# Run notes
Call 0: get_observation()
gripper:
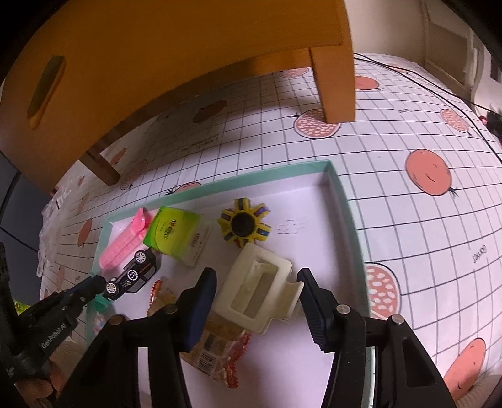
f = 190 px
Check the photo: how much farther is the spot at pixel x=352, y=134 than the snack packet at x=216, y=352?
8.7 cm.
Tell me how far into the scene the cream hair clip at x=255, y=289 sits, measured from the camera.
11.2 cm.
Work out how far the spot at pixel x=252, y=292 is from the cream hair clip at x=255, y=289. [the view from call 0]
0.3 cm.
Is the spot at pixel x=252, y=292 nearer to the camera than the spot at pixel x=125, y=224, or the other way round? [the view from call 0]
The spot at pixel x=252, y=292.
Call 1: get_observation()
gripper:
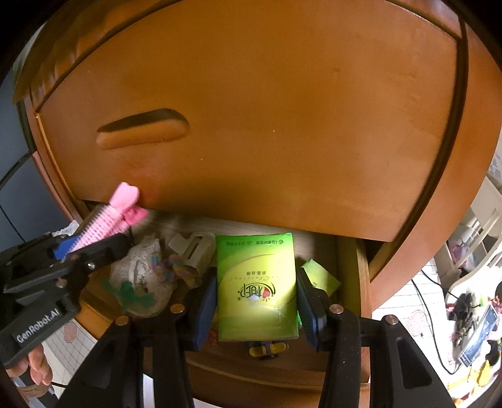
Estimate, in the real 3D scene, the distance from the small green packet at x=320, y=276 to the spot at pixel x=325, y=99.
17.9 cm.
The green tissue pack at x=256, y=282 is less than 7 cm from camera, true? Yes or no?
No.
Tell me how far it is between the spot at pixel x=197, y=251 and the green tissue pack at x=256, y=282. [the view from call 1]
13.7 cm.
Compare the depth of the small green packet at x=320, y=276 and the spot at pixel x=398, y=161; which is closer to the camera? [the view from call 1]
The spot at pixel x=398, y=161.
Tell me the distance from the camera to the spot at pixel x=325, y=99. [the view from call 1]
6.9 cm.
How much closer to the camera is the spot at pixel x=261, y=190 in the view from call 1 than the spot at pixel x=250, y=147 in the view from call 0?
9.8 cm.
